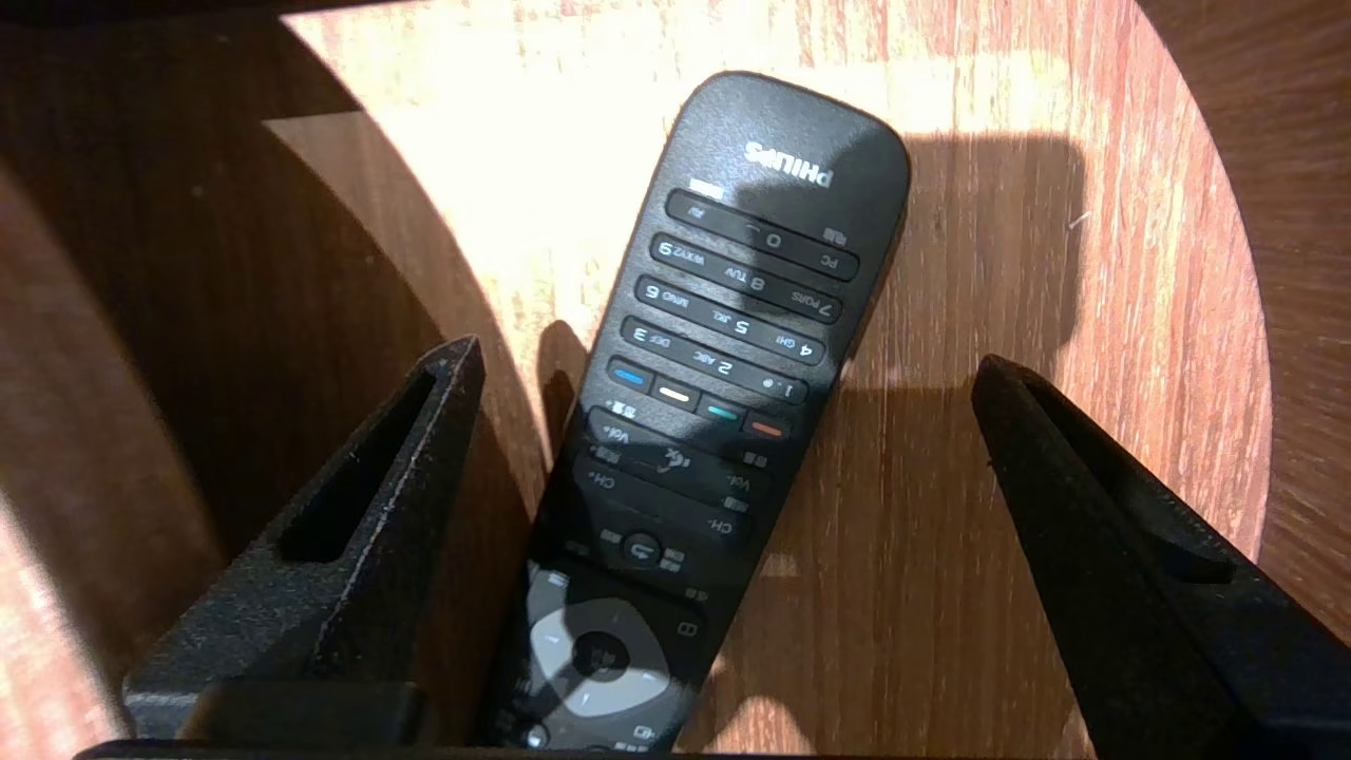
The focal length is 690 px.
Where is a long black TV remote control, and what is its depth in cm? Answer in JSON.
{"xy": [772, 217], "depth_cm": 14.6}
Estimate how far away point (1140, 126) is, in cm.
14.5
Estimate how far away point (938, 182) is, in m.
0.151
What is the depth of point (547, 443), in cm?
17.9
